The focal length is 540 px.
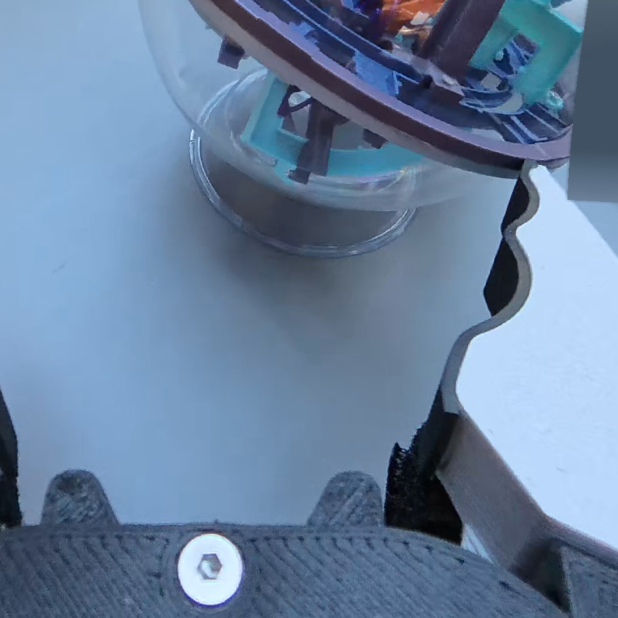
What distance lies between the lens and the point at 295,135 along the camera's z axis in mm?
140

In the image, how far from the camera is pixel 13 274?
0.19 meters

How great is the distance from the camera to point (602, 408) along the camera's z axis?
7.9 centimetres

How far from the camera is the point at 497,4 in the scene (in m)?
0.13

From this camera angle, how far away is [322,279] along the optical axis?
22.5cm

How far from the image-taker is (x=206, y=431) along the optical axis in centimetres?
18.9

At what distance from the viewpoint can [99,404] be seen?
182 mm

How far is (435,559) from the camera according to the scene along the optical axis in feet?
0.20
